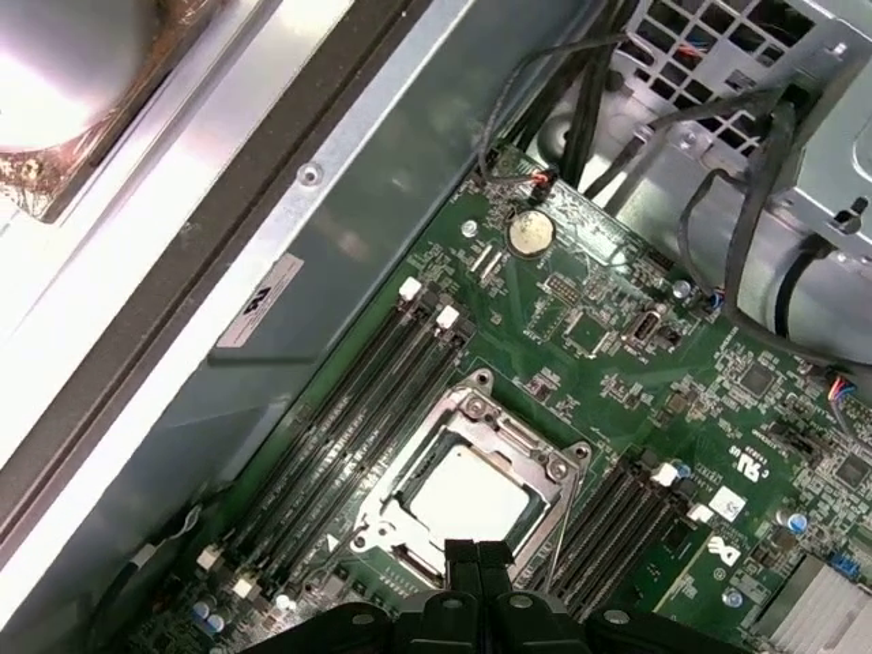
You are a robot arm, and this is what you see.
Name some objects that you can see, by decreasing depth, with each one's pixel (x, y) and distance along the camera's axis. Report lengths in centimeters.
1. black cable: [581, 136], 25.9 cm
2. black cable: [812, 248], 25.1 cm
3. black RAM slot: [383, 395], 24.8 cm
4. black RAM slot: [282, 493], 24.6 cm
5. black RAM slot: [429, 378], 24.5 cm
6. green motherboard: [694, 465], 24.3 cm
7. black RAM slot: [606, 530], 24.0 cm
8. black RAM slot: [619, 478], 23.9 cm
9. black RAM slot: [606, 563], 23.9 cm
10. black RAM slot: [630, 556], 23.8 cm
11. silver heatsink: [819, 611], 23.0 cm
12. black cable: [484, 147], 22.1 cm
13. black cable: [755, 101], 21.1 cm
14. black cable: [109, 597], 19.6 cm
15. black cable: [778, 143], 17.4 cm

